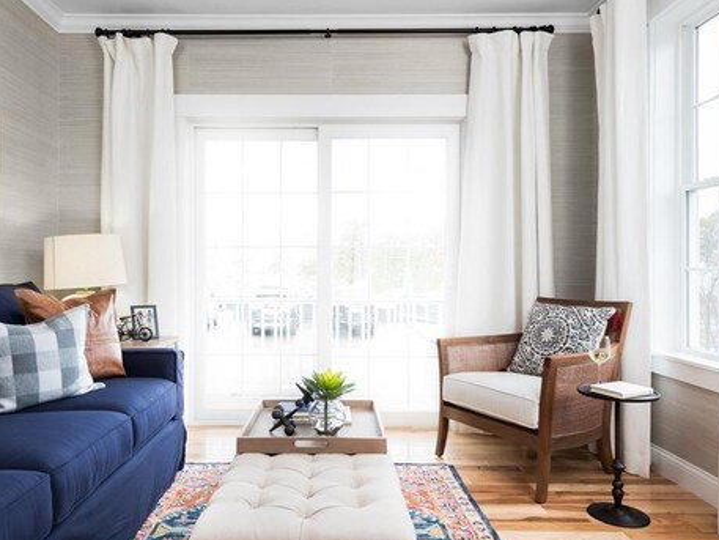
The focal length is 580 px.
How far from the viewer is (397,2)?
3.68 meters

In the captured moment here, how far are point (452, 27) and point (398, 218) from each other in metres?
1.28

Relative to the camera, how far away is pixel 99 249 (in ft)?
10.7

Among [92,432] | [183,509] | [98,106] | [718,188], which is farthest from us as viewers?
[98,106]

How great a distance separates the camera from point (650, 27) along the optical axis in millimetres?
3372

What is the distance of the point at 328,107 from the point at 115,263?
1688 millimetres

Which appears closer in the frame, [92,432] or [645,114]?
[92,432]

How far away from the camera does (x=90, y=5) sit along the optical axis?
3.63 metres

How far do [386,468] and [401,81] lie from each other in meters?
2.73

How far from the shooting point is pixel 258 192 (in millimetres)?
4040

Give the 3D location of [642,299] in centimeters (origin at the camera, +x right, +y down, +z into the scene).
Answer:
(152, 16, 323)

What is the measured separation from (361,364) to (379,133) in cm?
161

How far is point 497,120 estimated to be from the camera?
3.84 metres

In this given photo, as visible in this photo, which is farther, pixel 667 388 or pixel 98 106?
pixel 98 106

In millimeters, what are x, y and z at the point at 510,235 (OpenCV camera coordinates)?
(960, -220, 3794)

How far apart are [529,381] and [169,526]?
6.26ft

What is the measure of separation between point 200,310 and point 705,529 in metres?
3.08

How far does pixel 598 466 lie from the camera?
10.7 feet

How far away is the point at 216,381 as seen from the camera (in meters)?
4.05

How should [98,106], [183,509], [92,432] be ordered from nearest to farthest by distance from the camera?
[92,432], [183,509], [98,106]

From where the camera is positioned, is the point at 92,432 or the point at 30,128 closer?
the point at 92,432

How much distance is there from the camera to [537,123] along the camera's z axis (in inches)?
150

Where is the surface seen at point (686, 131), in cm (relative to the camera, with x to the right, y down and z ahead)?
(176, -75, 327)
